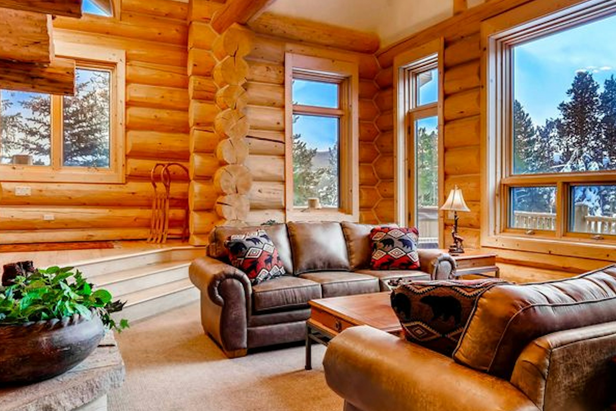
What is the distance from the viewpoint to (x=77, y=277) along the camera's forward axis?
1.84 meters

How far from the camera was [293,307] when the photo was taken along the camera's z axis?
372 centimetres

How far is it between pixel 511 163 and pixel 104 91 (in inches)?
187

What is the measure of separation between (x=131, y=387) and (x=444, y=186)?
3.73m

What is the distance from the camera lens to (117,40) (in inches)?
237

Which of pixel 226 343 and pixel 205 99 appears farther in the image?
pixel 205 99

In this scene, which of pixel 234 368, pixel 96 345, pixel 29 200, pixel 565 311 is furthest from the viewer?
pixel 29 200

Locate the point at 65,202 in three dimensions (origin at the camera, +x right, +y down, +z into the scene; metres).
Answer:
(-2.70, -0.04, 5.96)

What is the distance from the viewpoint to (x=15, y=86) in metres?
3.19

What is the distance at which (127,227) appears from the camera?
6219 mm

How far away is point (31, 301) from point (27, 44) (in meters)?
1.69

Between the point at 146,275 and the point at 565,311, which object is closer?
the point at 565,311

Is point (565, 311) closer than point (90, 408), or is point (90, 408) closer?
point (565, 311)

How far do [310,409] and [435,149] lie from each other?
3927 mm

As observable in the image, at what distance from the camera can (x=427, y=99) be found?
19.7 ft

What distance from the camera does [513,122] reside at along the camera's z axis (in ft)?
15.4

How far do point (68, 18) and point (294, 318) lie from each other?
13.7ft

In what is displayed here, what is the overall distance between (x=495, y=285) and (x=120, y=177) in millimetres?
5473

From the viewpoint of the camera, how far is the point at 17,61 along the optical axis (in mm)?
3078

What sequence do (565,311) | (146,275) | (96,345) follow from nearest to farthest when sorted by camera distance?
(565,311) → (96,345) → (146,275)

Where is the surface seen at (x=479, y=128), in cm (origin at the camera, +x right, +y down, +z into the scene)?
(181, -81, 487)

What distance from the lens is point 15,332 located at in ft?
4.94

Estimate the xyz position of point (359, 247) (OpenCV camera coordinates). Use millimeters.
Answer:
(491, 385, 4461)
